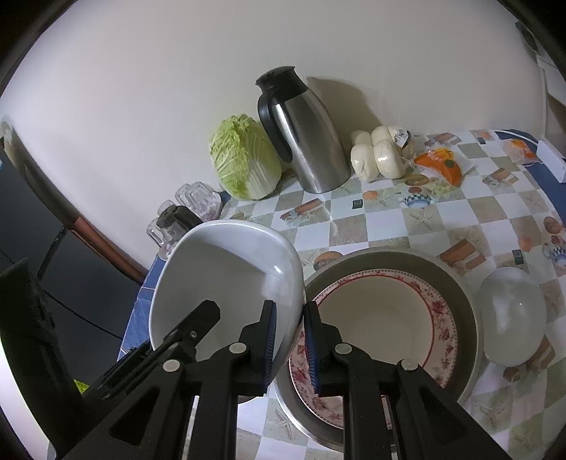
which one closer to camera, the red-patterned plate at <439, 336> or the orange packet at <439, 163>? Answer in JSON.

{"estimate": "red-patterned plate"}

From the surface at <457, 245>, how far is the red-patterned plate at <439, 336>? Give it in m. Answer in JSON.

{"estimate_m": 0.158}

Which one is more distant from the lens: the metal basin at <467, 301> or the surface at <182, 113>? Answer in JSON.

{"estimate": "surface at <182, 113>"}

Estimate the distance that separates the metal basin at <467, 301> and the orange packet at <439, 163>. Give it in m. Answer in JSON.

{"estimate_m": 0.280}

